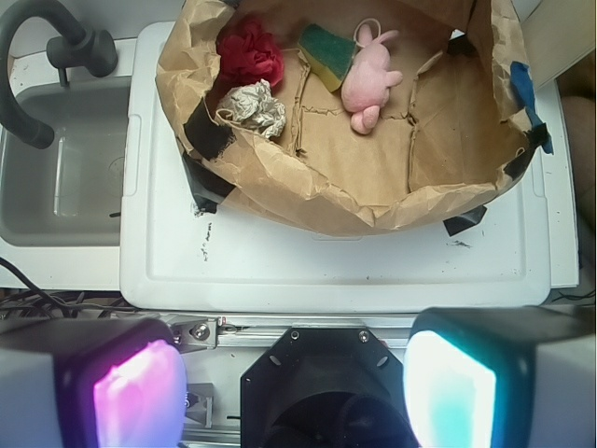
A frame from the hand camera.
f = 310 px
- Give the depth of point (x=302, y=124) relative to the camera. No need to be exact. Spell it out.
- two hundred ninety-one millimetres
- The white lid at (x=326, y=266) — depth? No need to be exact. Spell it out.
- two hundred eighty-four millimetres
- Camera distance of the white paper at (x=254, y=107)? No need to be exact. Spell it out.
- two hundred forty-eight millimetres
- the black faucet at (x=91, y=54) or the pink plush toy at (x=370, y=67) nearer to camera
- the pink plush toy
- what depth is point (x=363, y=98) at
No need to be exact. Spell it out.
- two hundred sixty-six millimetres
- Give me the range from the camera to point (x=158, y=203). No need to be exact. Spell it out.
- two hundred ninety-nine millimetres
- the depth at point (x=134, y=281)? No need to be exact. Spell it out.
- two hundred ninety-three millimetres
